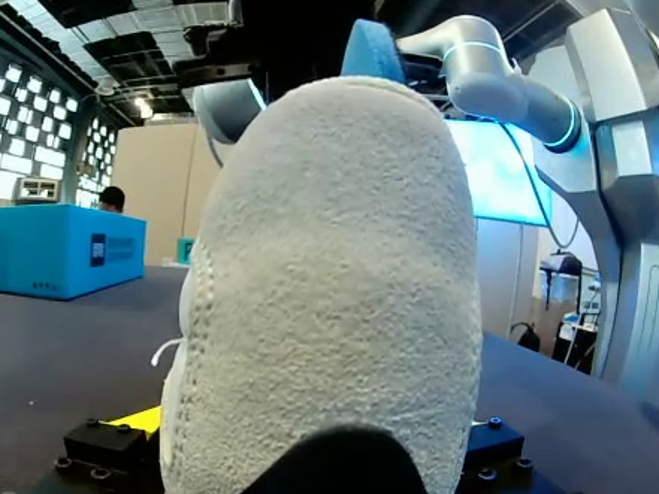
| point 84,88 camera depth | 433.2 centimetres |
| sensor-to-point 293,200 distance | 6.3 centimetres |
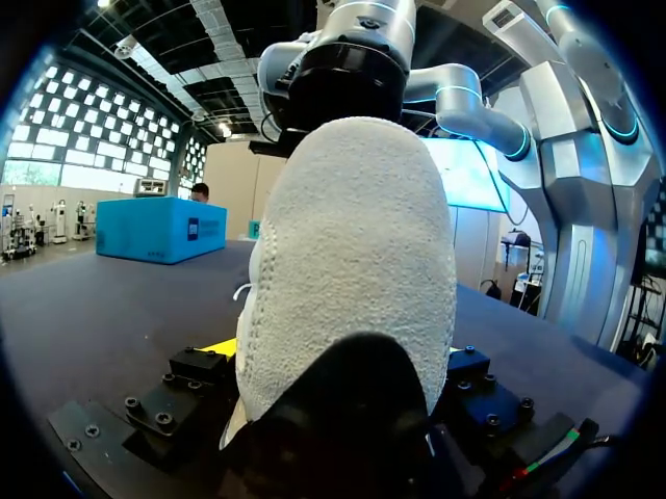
| point 181,135 camera depth | 447.0 centimetres |
| sensor-to-point 225,269 distance | 40.2 centimetres |
